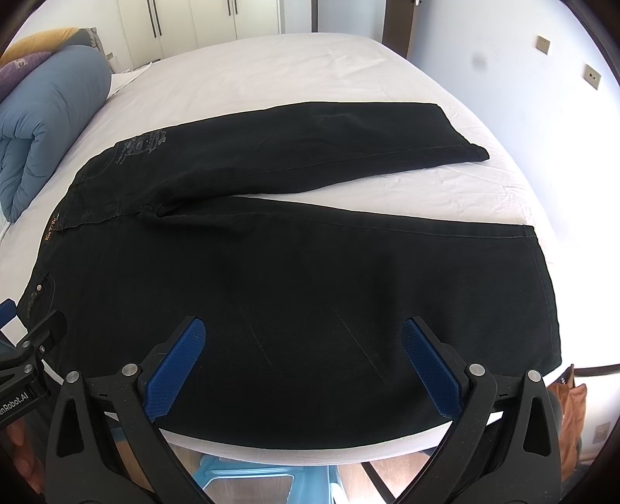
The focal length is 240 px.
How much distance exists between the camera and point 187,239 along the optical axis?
9.26 inches

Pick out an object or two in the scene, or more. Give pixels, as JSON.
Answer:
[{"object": "orange bag", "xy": [570, 411]}, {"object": "blue stool", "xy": [248, 472]}]

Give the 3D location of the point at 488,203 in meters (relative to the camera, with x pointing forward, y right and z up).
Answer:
(0.242, 0.241, 0.063)

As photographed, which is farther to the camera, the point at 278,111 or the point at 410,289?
the point at 278,111

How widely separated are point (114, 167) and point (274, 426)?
0.482 m

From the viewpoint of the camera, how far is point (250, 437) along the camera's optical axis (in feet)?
0.472

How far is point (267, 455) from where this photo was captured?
0.458 feet

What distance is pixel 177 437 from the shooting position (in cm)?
14.3

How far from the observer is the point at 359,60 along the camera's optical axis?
0.561 m

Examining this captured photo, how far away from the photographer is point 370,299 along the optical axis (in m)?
0.195

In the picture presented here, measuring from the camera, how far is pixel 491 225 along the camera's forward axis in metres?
0.223

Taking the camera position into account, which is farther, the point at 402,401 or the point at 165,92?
the point at 165,92

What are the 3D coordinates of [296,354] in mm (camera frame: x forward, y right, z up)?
(177, -7, -82)

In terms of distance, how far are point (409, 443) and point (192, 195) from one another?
34.0 centimetres

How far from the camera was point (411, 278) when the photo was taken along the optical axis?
0.201 m

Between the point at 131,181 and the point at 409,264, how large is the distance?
0.409 m

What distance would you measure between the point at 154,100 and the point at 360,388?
0.955m
